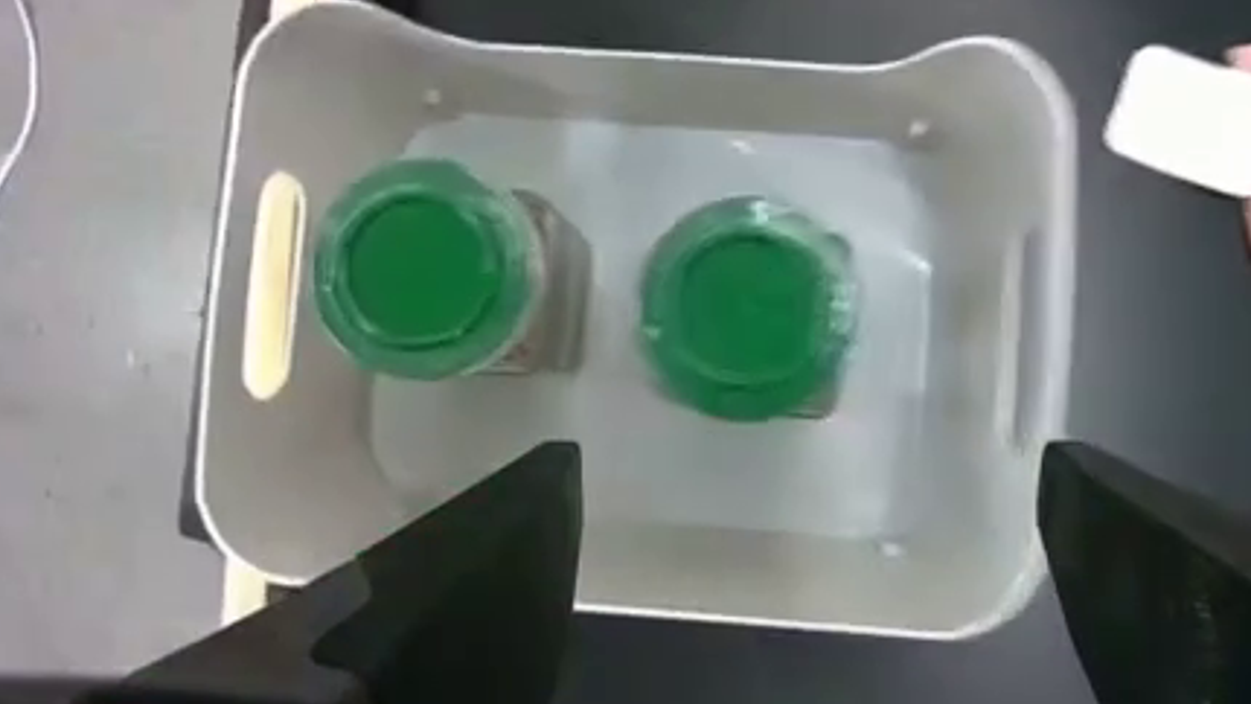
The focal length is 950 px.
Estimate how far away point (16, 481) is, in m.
0.304
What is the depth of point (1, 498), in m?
0.304
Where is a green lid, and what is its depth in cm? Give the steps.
Location: (752, 289)
Opposite edges: (747, 199), (747, 420)
Apparent span = 420 - 199 = 221 px
Actual span ~ 4.3 cm
Distance = focal length * actual span / apparent span = 950 * 4.3 / 221 = 18.5 cm
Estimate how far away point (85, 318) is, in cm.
30.4
